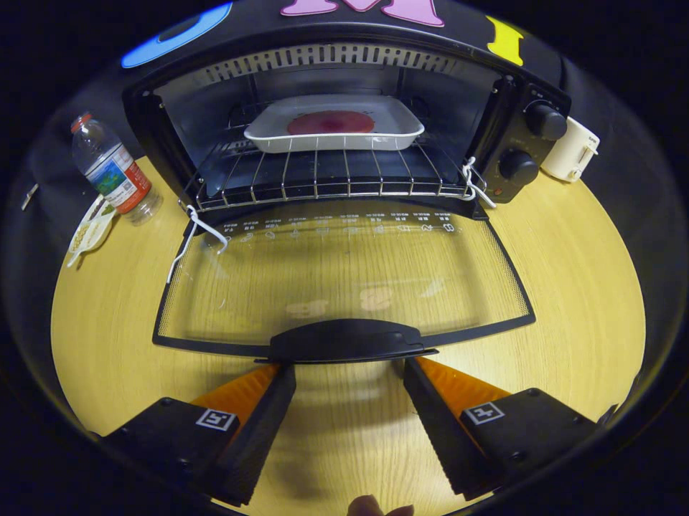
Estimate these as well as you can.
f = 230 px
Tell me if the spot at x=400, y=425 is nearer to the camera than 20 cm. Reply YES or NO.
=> YES
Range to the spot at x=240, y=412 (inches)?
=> The depth is 2.9 in.
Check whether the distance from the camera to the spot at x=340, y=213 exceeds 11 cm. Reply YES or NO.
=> YES
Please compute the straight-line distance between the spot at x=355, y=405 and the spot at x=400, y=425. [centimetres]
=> approx 3.8 cm
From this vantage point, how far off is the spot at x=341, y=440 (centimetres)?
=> About 11.3 cm.
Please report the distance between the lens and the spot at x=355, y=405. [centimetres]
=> 12.9 cm.
